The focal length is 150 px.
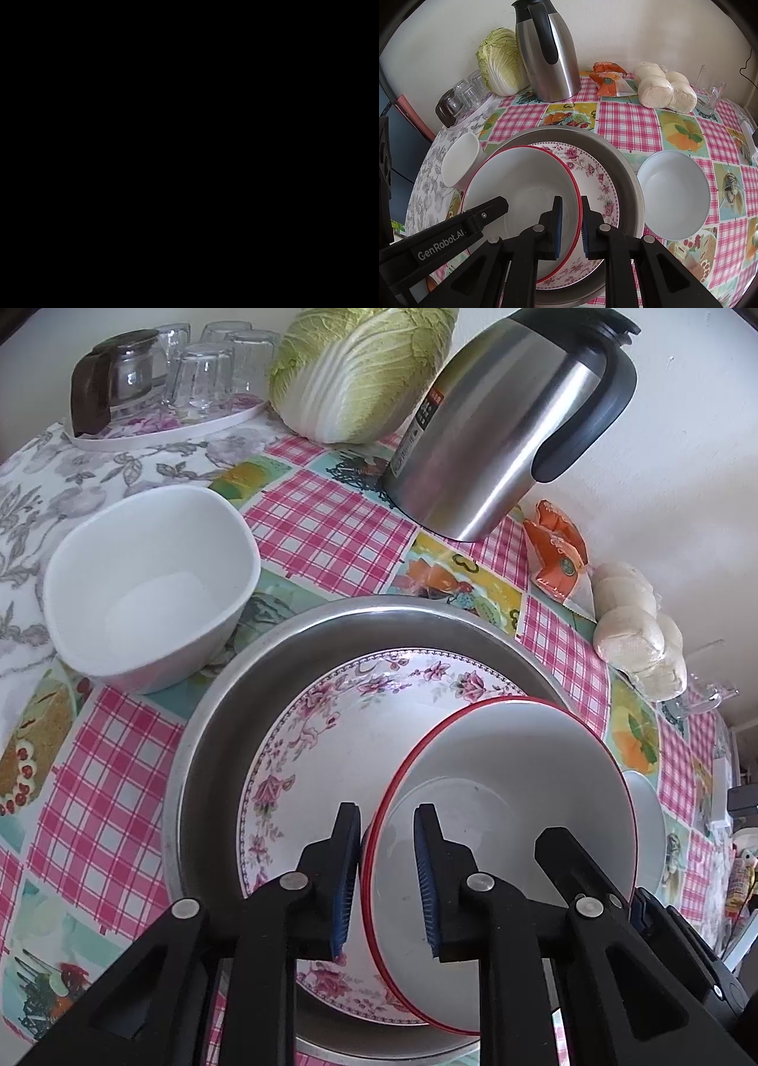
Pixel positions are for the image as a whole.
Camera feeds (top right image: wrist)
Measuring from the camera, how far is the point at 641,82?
0.785ft

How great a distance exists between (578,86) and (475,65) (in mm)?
480

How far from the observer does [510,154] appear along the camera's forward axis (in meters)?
0.132

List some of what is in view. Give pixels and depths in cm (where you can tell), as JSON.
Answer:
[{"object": "steel basin", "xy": [625, 170], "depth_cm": 14.8}, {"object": "stainless thermos jug", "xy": [549, 54], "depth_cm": 19.1}, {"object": "clear glass mug", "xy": [710, 97]}, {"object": "desk", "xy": [627, 119], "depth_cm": 25.8}, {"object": "red-rimmed white bowl", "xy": [526, 175], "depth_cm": 15.1}, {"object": "floral-rimmed plate", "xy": [592, 170], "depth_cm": 16.9}]

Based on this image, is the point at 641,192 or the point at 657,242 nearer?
the point at 657,242

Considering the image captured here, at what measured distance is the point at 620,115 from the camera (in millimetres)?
265

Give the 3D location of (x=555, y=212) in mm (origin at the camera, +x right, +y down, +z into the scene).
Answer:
(-8, 33, 93)

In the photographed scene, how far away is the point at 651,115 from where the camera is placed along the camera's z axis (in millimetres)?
252

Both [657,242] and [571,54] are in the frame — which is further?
[571,54]

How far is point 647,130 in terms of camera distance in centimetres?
23.8

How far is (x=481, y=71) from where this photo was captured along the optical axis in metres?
0.276

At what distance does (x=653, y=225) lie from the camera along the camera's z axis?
0.139 m

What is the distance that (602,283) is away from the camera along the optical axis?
9.8 cm

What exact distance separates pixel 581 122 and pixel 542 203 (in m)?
0.182

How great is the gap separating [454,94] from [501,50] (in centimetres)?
28.3

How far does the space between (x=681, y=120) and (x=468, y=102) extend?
59.1 centimetres

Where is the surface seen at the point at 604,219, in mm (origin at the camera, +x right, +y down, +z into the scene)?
(40, 61, 144)

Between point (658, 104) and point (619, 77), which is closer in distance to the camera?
point (658, 104)
